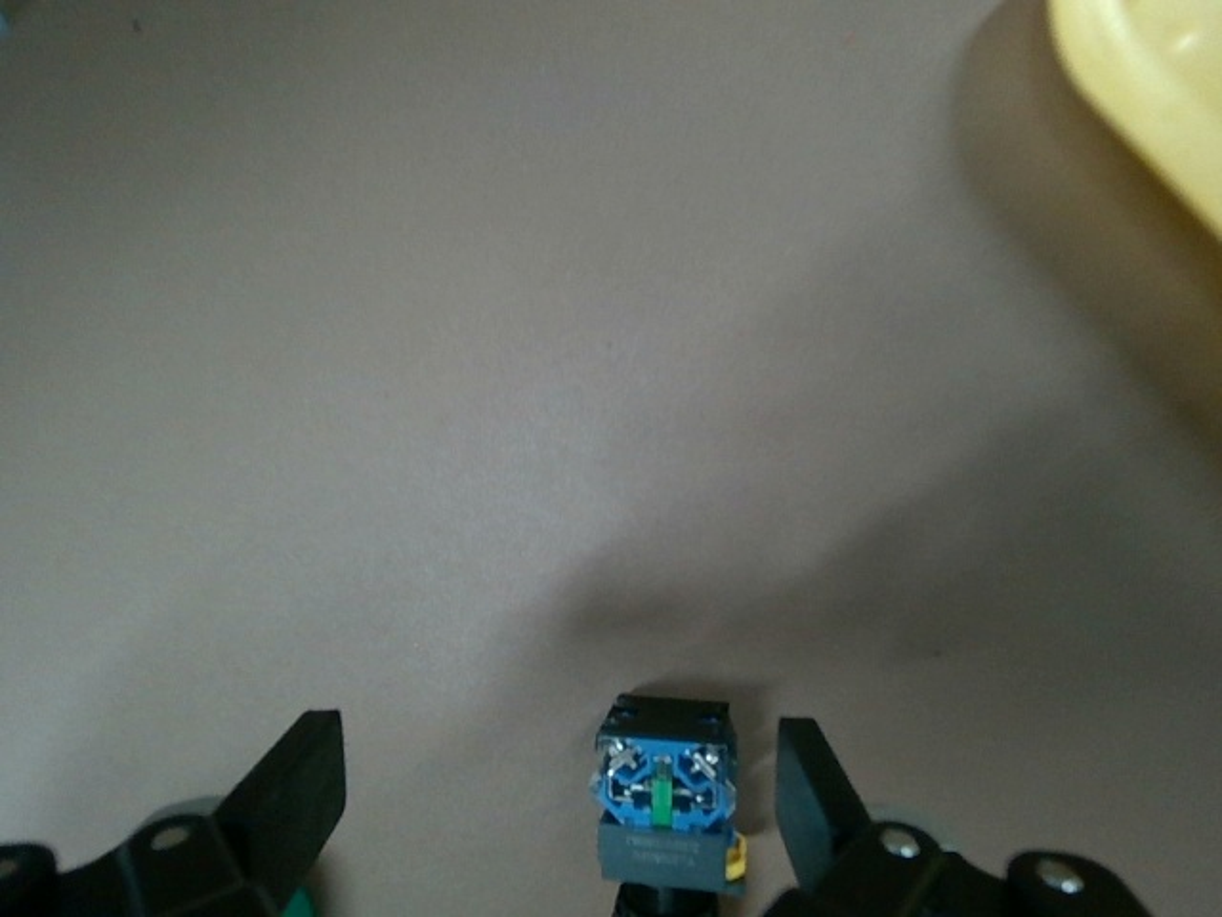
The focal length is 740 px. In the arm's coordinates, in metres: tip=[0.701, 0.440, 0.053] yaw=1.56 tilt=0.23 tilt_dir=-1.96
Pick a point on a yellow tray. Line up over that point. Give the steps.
Yellow tray: pixel (1142, 58)
Going straight down, the gripper lands at: (615, 661)
Offset right in the image ≈ 0.121 m
Offset up in the image ≈ 0.141 m
Image right, in the arm's axes = (cos(yaw), sin(yaw)) = (cos(1.56), sin(1.56)) = (0.011, 1.000)
Image up, in the arm's axes = (-sin(yaw), cos(yaw)) = (-1.000, 0.011)
Move = offset right × image right + offset up × image up = 0.121 × (0.011, 1.000) + 0.141 × (-1.000, 0.011) = (-0.140, 0.123) m
New position = tip + move = (0.701, 0.440) + (-0.140, 0.123) = (0.561, 0.563) m
Distance to move = √((-0.140)² + 0.123²) = 0.186 m
Already lined up (within 0.02 m)? 0.186 ≥ 0.02, so no
